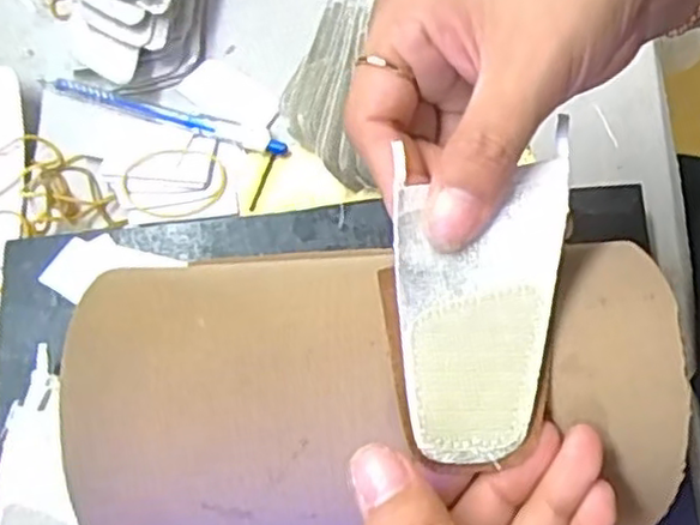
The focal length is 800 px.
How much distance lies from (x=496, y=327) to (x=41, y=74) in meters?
0.319

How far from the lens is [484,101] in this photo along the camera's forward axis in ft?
0.735

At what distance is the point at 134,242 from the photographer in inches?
15.26

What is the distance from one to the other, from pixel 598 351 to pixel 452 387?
0.153 ft

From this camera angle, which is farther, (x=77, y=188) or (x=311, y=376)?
(x=77, y=188)

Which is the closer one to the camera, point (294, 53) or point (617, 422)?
point (617, 422)

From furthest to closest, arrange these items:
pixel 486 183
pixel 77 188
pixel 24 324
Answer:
pixel 77 188
pixel 24 324
pixel 486 183

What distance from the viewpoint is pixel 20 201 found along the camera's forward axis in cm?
41.8

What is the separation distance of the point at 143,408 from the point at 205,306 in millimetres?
36

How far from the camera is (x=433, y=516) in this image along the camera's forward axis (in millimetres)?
193

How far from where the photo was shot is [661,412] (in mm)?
230

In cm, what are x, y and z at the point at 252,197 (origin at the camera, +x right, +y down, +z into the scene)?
(-4.9, -3.3, 41.1)

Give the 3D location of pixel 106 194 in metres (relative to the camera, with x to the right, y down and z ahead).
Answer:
(-0.122, -0.034, 0.418)

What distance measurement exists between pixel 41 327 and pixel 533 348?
0.246 metres

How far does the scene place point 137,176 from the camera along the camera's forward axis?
412mm

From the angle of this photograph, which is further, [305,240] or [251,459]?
[305,240]

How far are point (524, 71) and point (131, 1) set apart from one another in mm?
255

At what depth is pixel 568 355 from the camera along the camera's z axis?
0.757 ft

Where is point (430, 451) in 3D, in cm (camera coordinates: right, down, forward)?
(2.2, 5.2, 21.9)

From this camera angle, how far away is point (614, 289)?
9.37 inches

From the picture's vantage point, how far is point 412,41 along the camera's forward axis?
234 millimetres

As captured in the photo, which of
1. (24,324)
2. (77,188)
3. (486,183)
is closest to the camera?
(486,183)

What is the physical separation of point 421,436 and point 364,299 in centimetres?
4.9
